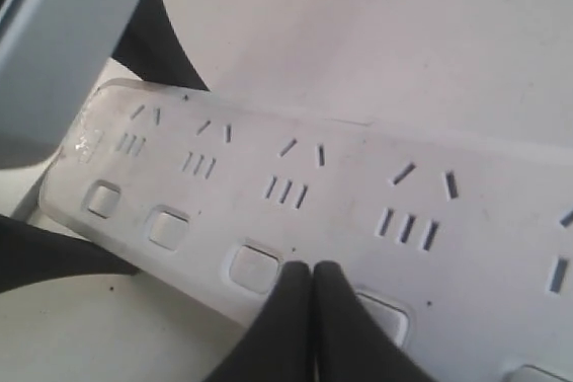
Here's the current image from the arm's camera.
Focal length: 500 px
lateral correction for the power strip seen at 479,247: Right by 4.0 centimeters.
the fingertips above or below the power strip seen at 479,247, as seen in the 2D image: Below.
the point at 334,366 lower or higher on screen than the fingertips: Lower.
